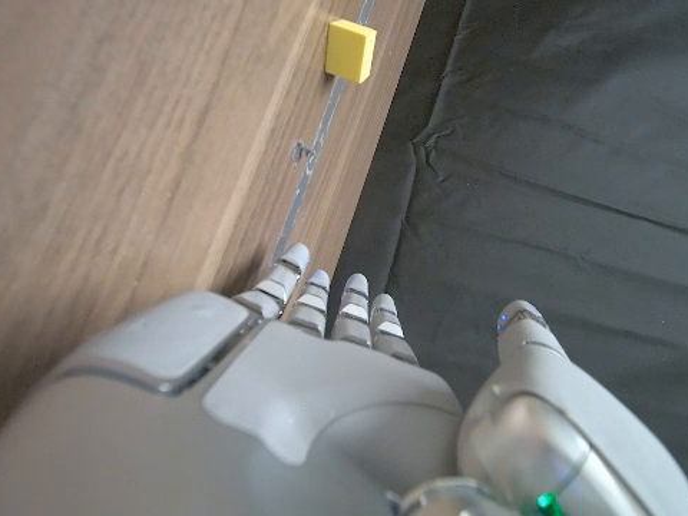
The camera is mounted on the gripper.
Query: Kindly provide the distance between the point at (604, 88) and the point at (23, 237).
[A] 110.8 inches [B] 13.7 inches [C] 55.2 inches [D] 27.4 inches
Result: [D]
Query: Would you say the point at (604, 88) is behind the point at (5, 105), depth-wise, from the camera's view?
[A] No [B] Yes
Result: [B]
Query: What distance separates the point at (287, 82) from the camera?
[A] 23.5 inches [B] 12.6 inches [C] 6.7 inches
Result: [C]
Query: I want to know how far the point at (638, 75) is from the camera.
[A] 134.1 inches [B] 19.1 inches [C] 36.6 inches [D] 70.0 inches
Result: [B]
